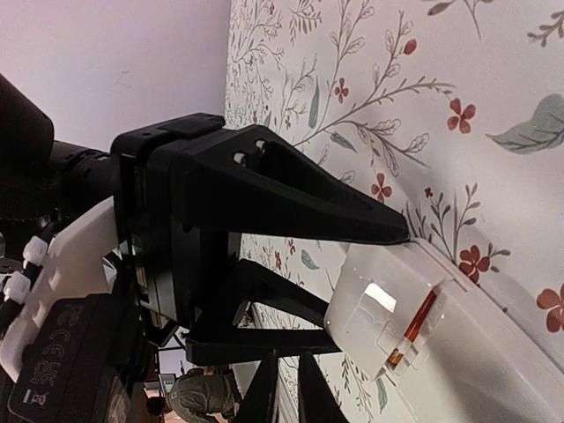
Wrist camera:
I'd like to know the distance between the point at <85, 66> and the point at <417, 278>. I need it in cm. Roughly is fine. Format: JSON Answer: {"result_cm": 64}
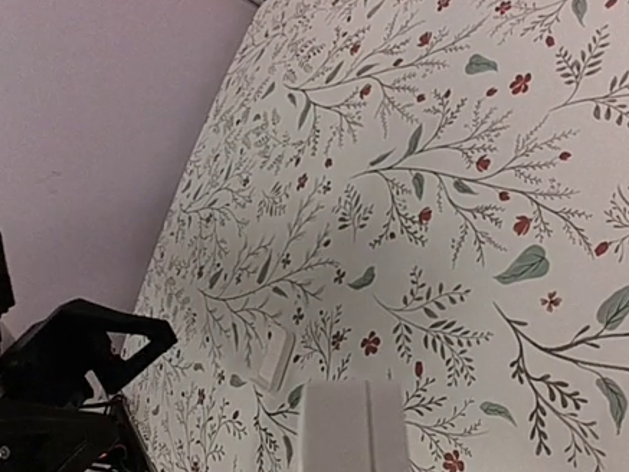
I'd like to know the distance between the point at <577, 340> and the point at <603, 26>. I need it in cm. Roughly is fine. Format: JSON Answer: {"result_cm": 19}
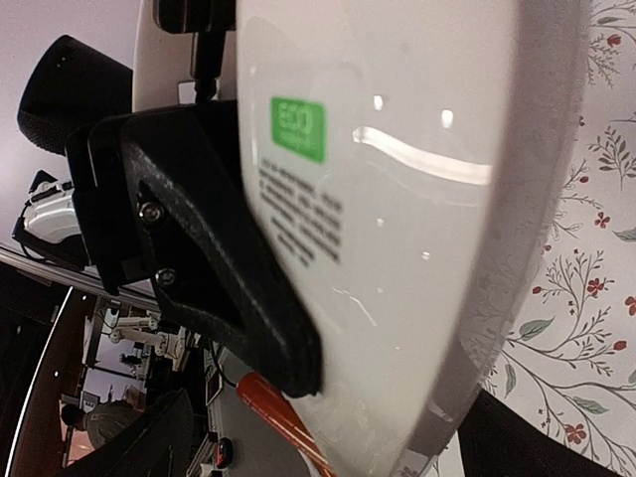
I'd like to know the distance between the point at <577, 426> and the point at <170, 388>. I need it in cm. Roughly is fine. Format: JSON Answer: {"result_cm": 405}
